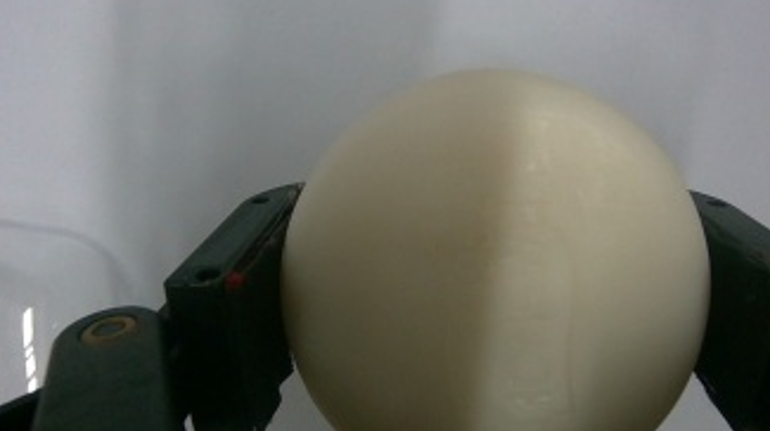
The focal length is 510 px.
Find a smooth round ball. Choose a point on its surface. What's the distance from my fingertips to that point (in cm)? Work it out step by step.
Where the fingertips would meet: at (480, 233), depth ≈ 11.2 cm
Smooth round ball: at (498, 266), depth ≈ 6.2 cm
Forward = object depth − fingertip depth = 6.2 − 11.2 = -5.0 cm
Right of the fingertips ≈ -0.3 cm
Down from the fingertips ≈ 0.1 cm
Straight-line distance = √(forward² + right² + down²) = √((-5.0)² + (-0.3)² + 0.1²) = 5.0 cm
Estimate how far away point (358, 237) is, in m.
0.066
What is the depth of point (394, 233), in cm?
6.4
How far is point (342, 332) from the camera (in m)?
0.068
